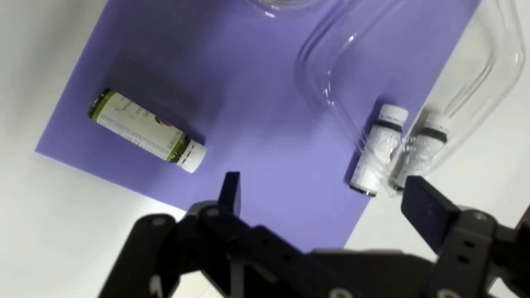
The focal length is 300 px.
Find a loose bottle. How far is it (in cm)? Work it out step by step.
Pixel: (146, 128)
Edges: (95, 101), (201, 161)
Apparent size = √((201 - 95)² + (161 - 101)²) = 122 px
Real size ≈ 7.7 cm
Distance = focal length · real size / apparent size = 300 · 7.7 / 122 = 18.9 cm
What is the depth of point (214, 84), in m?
0.231
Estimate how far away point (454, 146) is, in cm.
29.7
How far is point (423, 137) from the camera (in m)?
0.272
